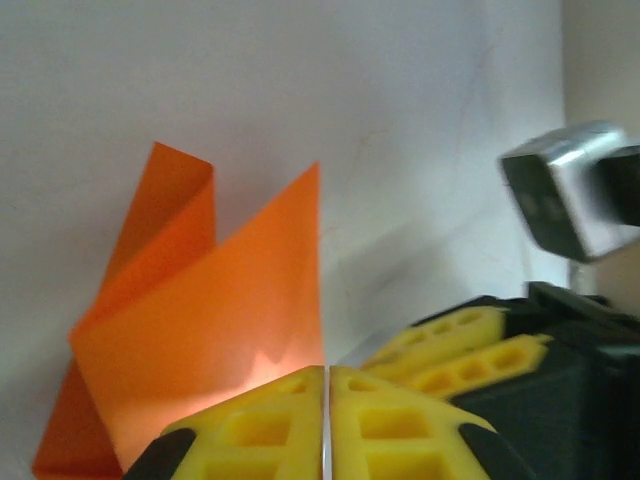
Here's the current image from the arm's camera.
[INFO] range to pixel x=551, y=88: 17.0 inches.
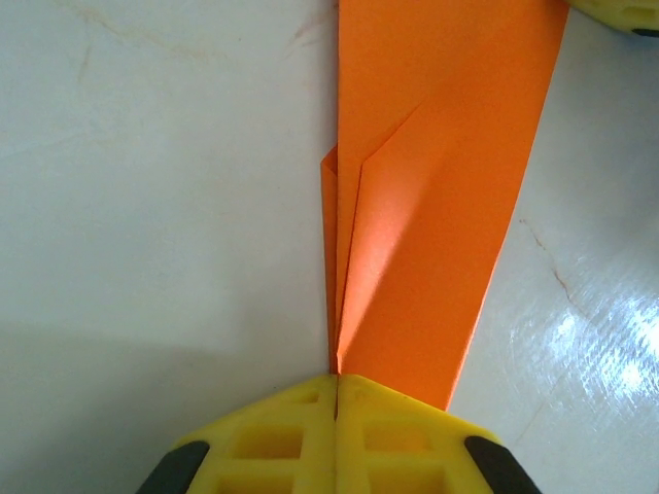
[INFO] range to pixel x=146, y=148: 2.9 inches.
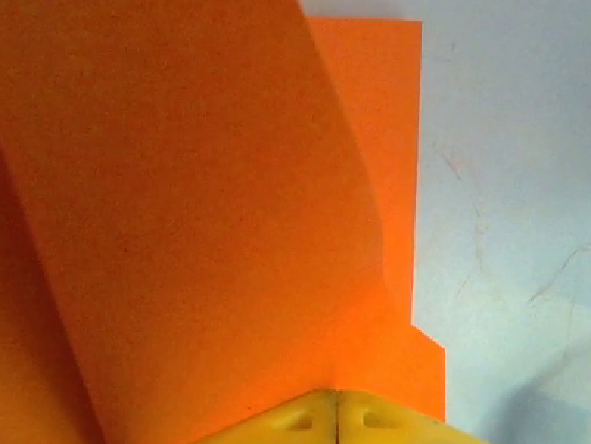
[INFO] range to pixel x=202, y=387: 2.8 inches.
